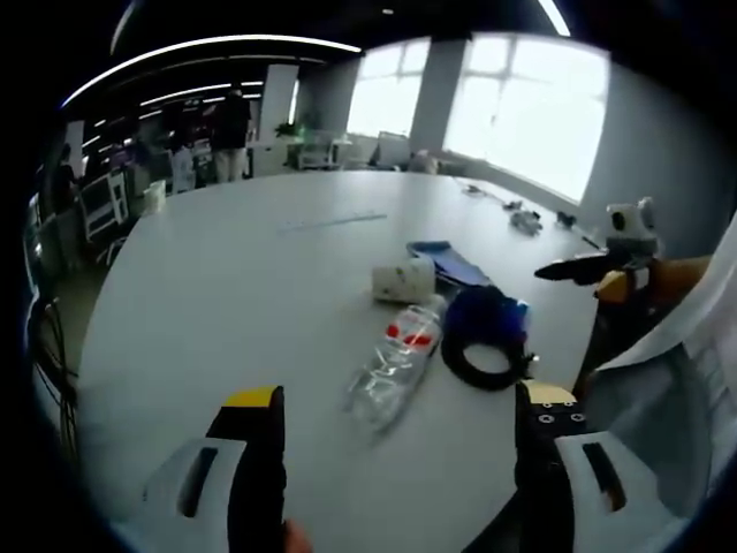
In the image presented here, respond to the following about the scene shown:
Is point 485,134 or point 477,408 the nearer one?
point 477,408

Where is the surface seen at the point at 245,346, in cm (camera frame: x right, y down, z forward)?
(-16.8, 7.2, 23.8)

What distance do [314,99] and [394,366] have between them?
20.286ft

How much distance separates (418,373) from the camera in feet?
0.712

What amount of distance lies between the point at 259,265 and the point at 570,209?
2467 mm

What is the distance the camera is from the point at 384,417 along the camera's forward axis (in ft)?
0.657

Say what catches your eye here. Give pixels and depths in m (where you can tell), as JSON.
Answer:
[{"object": "white cup", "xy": [402, 279], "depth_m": 0.317}, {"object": "white table", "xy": [229, 300], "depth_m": 0.290}, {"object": "thin pale strip", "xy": [335, 221], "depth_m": 0.562}, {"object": "clear packet", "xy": [449, 263]}, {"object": "black coiled cable", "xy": [484, 372]}, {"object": "clear plastic bottle", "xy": [397, 368]}]

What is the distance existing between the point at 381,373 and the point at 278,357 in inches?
4.89

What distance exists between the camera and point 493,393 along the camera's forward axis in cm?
24.5

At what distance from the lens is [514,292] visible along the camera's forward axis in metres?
0.439

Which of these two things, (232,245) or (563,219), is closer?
(232,245)

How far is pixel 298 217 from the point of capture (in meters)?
0.554

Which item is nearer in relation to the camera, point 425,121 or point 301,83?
point 425,121

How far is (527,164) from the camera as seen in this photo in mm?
1978

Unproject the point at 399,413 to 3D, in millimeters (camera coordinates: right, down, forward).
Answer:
(7, 125, 214)

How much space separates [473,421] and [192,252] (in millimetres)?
538

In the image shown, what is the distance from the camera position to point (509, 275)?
1.616 ft

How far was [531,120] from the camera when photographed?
1.743m
